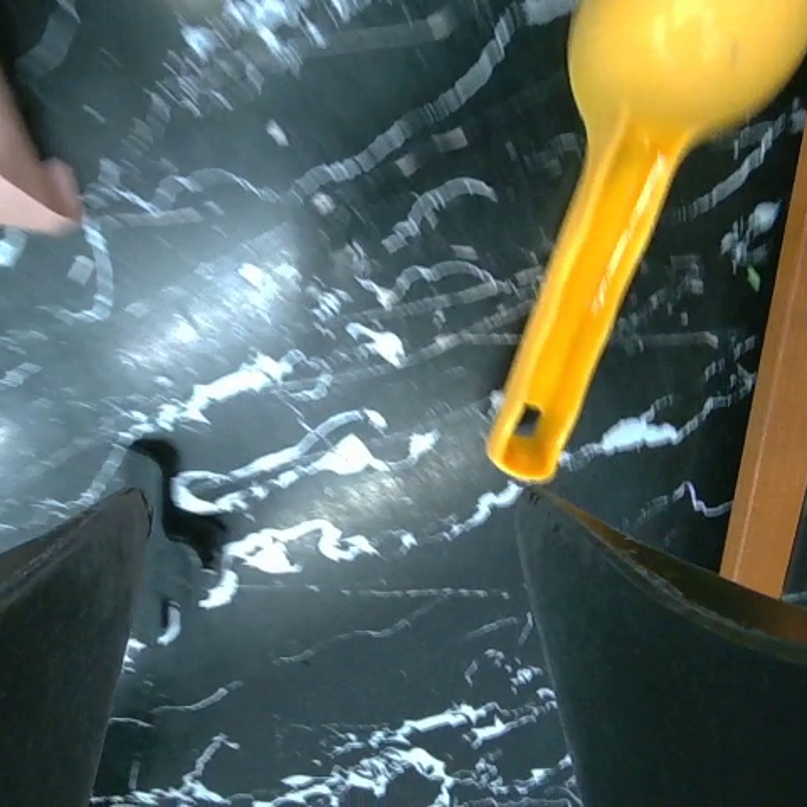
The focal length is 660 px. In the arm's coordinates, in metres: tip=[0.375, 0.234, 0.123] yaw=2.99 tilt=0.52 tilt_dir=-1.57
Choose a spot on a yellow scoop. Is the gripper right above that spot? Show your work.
Yellow scoop: at (664, 71)
Spot straight below the gripper: (361, 364)
Gap right in the picture ≈ 0.082 m
Gap up in the picture ≈ 0.093 m
Picture right, in the arm's axes = (cos(yaw), sin(yaw)) = (cos(2.99), sin(2.99)) = (-0.989, 0.151)
Picture up, in the arm's axes = (-sin(yaw), cos(yaw)) = (-0.151, -0.989)
Move = gap right × picture right + gap up × picture up = 0.082 × (-0.989, 0.151) + 0.093 × (-0.151, -0.989) = (-0.095, -0.080) m
New position = tip + move = (0.375, 0.234) + (-0.095, -0.080) = (0.280, 0.154) m
Length of the move = √((-0.095)² + (-0.080)²) = 0.124 m
Lined up (within 0.02 m)? 0.124 ≥ 0.02, so no
